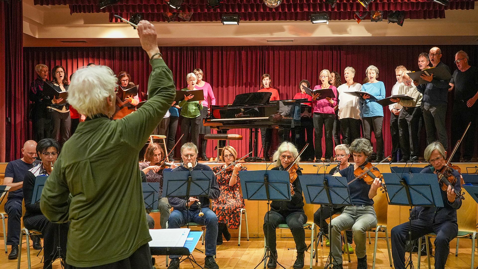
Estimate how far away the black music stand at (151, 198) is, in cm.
474.6
